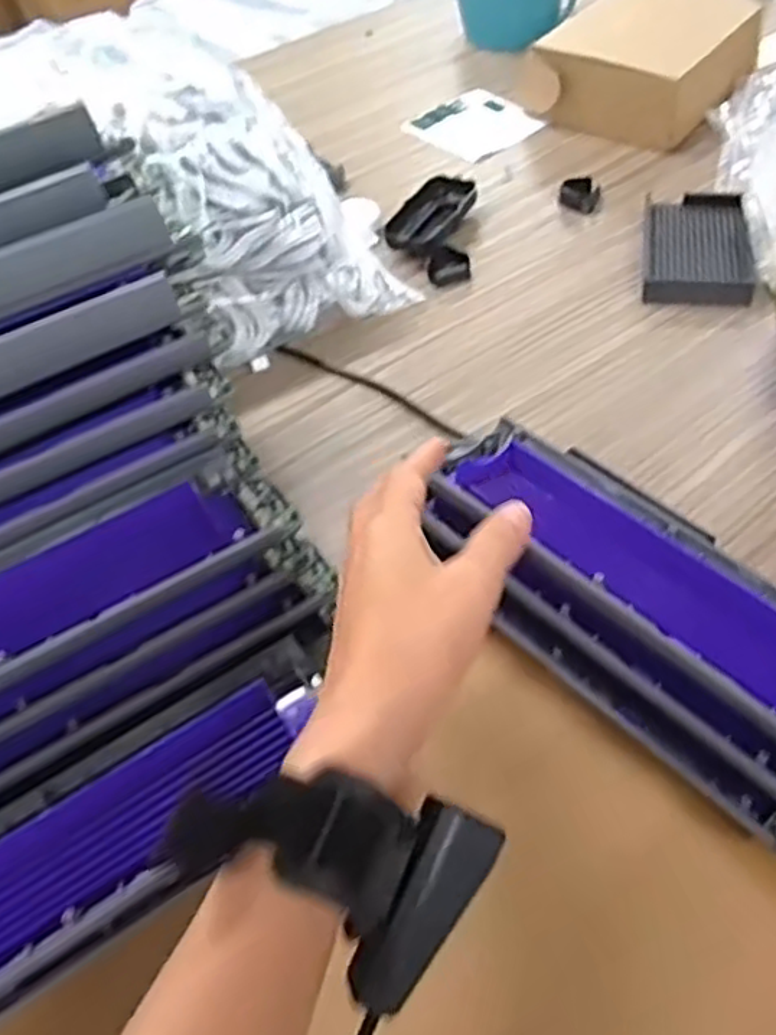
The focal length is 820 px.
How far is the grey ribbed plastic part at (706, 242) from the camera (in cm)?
69.3
